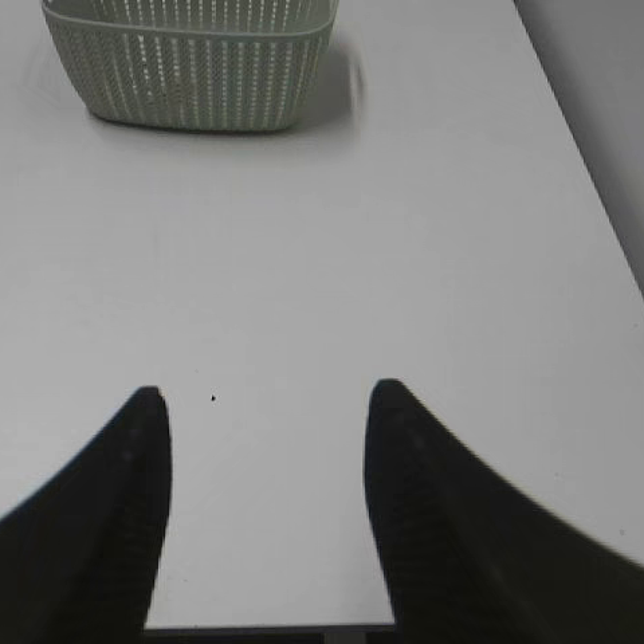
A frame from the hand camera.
Pointing the fingers straight at the basket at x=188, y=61 calls for a shift of 0.049 m to the left and 0.034 m up.
In the pointing direction, the distance still to close between the jaws and the basket is 0.377 m.
